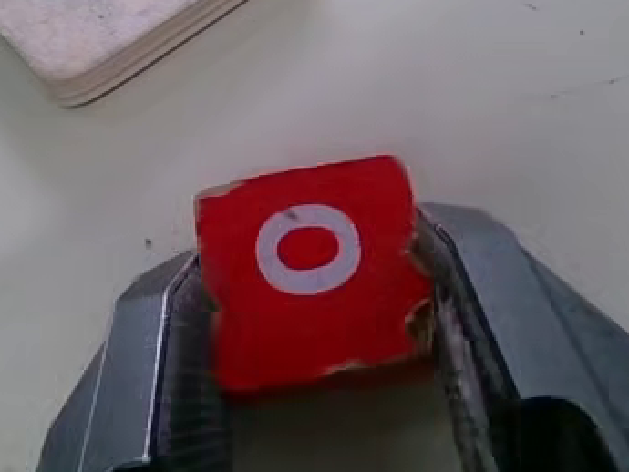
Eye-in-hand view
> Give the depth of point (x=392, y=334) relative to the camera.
9.0 centimetres.
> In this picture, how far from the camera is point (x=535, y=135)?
11.8 centimetres.
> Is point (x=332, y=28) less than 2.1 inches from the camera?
No.
